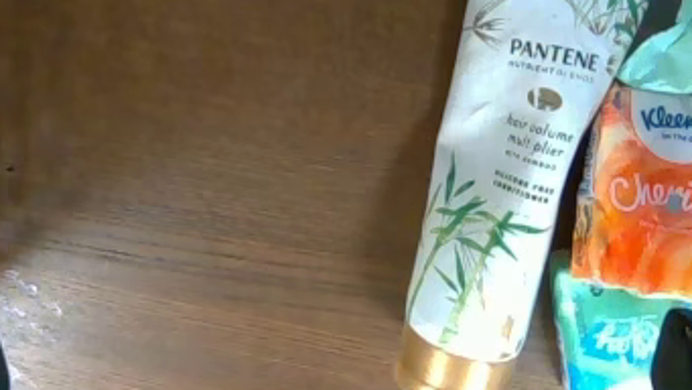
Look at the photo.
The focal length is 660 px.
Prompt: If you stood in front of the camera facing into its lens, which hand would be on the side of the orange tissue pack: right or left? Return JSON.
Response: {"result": "left"}

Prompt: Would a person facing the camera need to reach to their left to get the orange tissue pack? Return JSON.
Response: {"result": "yes"}

